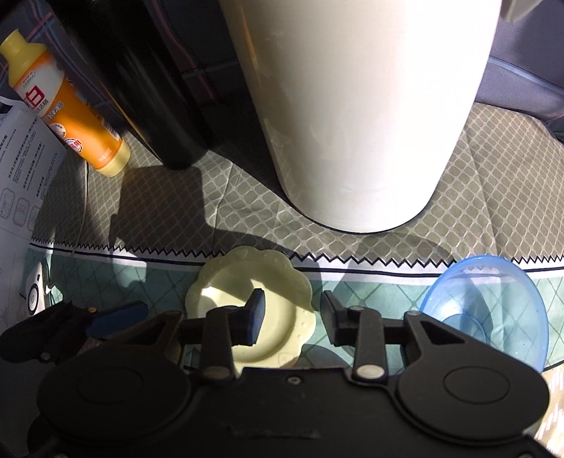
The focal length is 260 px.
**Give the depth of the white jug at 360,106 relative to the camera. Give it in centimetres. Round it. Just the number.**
10

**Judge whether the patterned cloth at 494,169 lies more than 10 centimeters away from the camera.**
Yes.

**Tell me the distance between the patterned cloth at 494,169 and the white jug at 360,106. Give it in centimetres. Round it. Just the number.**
19

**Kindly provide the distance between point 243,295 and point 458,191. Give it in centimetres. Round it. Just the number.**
20

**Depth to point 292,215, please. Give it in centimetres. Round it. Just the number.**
21

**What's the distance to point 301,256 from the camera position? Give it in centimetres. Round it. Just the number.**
19

